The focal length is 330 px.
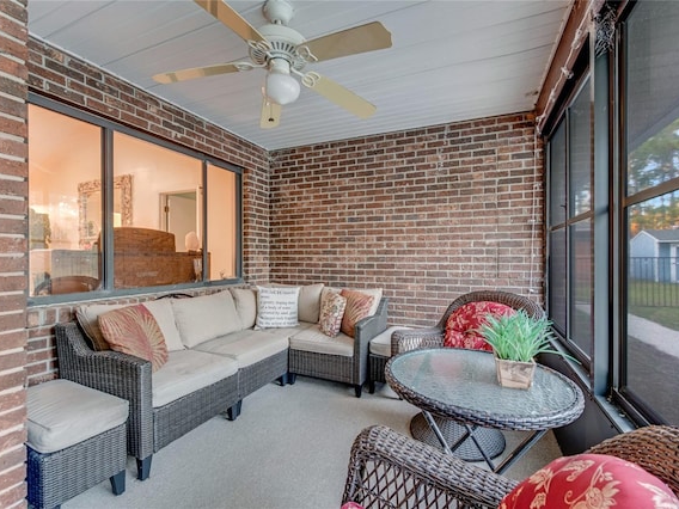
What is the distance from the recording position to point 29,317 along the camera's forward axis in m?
2.06

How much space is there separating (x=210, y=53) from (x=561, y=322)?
330 cm

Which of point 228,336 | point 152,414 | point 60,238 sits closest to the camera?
point 152,414

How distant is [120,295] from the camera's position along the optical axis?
8.85 feet

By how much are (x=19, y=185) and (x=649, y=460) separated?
214 centimetres

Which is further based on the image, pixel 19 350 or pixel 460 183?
pixel 460 183

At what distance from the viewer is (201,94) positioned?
9.26 feet

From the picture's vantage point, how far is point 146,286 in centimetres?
296

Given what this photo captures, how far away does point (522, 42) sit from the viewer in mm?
2047

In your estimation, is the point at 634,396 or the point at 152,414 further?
the point at 152,414

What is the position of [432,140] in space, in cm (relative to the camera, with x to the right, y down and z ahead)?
(99, -121, 347)

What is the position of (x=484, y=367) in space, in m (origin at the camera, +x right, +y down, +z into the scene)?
(0.76, 0.59, 1.70)

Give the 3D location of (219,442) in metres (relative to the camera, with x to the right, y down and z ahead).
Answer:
(-0.77, 1.22, 2.14)

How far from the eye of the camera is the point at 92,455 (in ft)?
5.25

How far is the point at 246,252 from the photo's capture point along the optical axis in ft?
13.3

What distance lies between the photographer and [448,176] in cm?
340

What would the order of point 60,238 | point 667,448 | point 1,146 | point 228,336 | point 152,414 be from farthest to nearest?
point 228,336 → point 60,238 → point 152,414 → point 1,146 → point 667,448

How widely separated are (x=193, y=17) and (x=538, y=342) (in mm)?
2463

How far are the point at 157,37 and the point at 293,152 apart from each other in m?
2.22

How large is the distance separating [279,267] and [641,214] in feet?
11.9

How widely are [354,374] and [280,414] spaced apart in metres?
0.67

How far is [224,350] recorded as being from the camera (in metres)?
2.61

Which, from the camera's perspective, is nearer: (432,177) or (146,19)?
(146,19)
